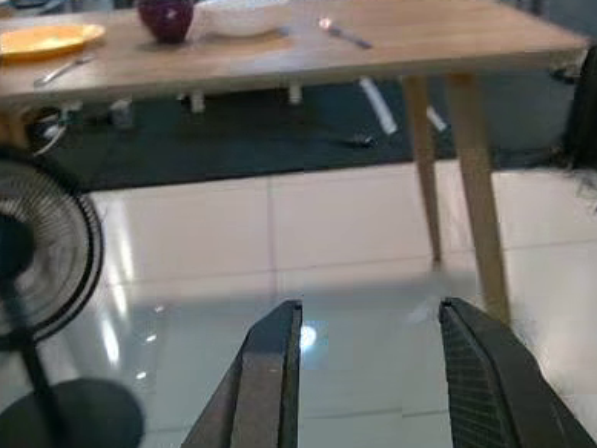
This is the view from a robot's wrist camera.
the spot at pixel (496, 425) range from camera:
0.08 metres.
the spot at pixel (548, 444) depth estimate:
0.07 metres.
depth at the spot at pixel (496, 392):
0.08 metres.
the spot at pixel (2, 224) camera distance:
0.93 metres.
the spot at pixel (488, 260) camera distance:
0.96 metres.
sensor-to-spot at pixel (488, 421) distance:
0.08 metres.
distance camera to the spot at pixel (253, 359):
0.08 metres.
